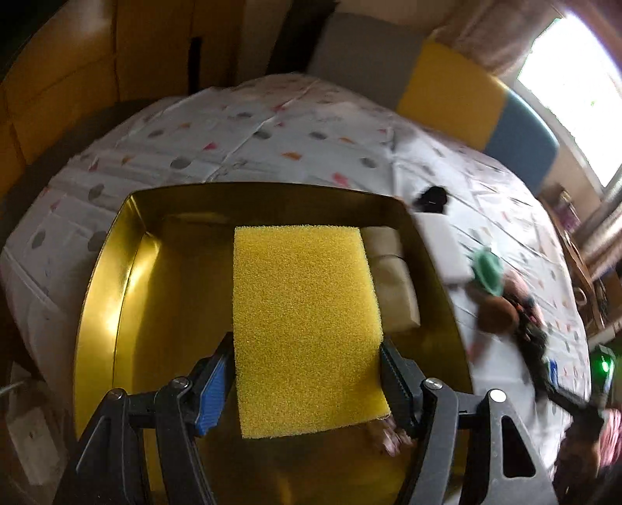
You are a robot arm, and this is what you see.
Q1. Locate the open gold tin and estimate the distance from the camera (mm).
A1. (116, 311), 156 millimeters

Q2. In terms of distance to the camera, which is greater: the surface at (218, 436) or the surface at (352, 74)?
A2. the surface at (352, 74)

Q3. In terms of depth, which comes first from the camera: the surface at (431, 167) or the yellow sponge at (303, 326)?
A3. the yellow sponge at (303, 326)

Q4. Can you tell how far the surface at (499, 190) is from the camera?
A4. roughly 494 millimeters

